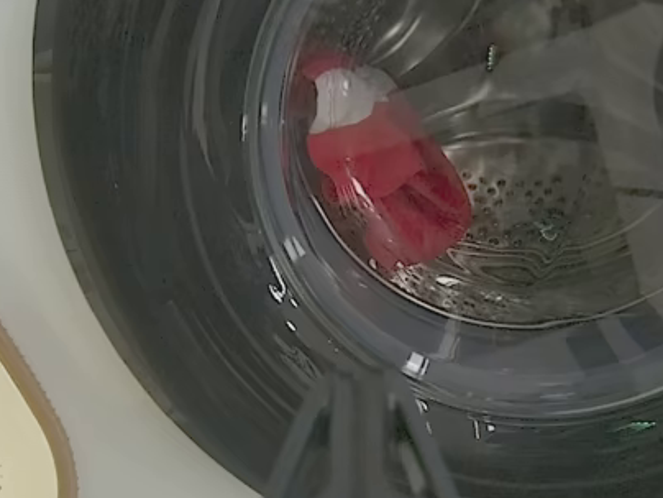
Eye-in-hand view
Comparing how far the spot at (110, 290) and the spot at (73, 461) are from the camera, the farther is the spot at (73, 461).
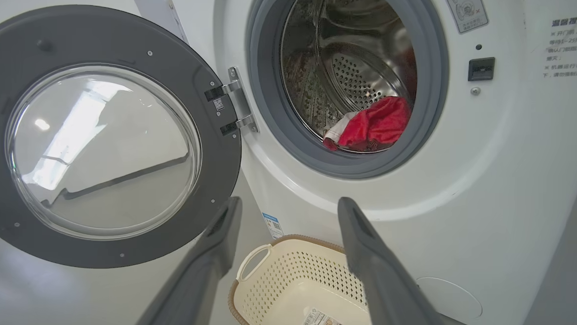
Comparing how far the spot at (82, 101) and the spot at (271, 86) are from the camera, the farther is the spot at (271, 86).
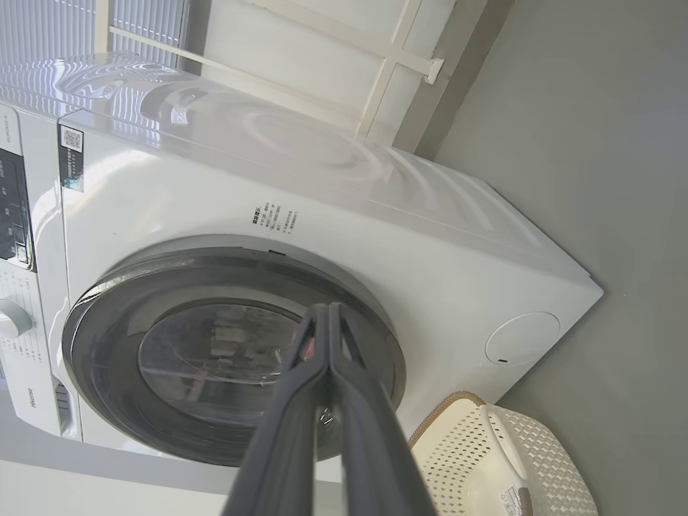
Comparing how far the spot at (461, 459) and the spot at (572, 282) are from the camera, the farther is the spot at (461, 459).
